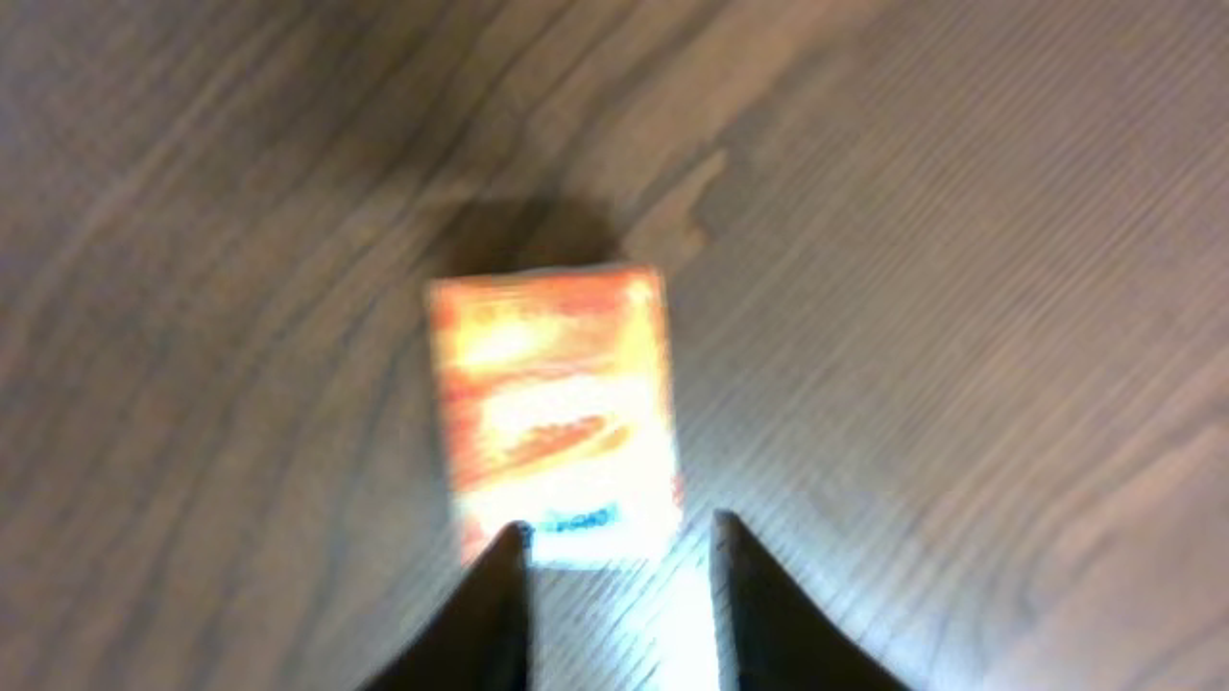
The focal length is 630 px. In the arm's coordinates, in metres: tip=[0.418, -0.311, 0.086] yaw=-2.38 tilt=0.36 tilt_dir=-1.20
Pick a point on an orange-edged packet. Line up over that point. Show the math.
Orange-edged packet: at (548, 338)
Where the gripper would land: (582, 488)
Gap right in the picture ≈ -0.007 m
Gap up in the picture ≈ 0.032 m
Picture right, in the arm's axes = (cos(yaw), sin(yaw)) = (cos(-2.38), sin(-2.38)) = (-0.724, -0.690)
Picture up, in the arm's axes = (-sin(yaw), cos(yaw)) = (0.690, -0.724)
Move = gap right × picture right + gap up × picture up = -0.007 × (-0.724, -0.690) + 0.032 × (0.690, -0.724) = (0.027, -0.018) m
Goal = tip + move = (0.418, -0.311) + (0.027, -0.018) = (0.445, -0.329) m
Distance to move = √(0.027² + (-0.018)²) = 0.032 m
Already lined up (within 0.02 m)? 0.032 ≥ 0.02, so no
